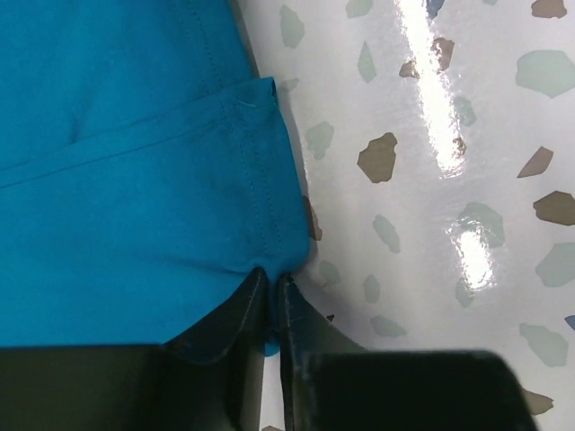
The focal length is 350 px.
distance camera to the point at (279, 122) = 143 mm.
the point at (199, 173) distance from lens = 150 mm.
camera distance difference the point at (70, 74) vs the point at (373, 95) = 23 mm.
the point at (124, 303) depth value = 165 mm.
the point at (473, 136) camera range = 130 mm.
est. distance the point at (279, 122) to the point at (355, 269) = 68 mm.
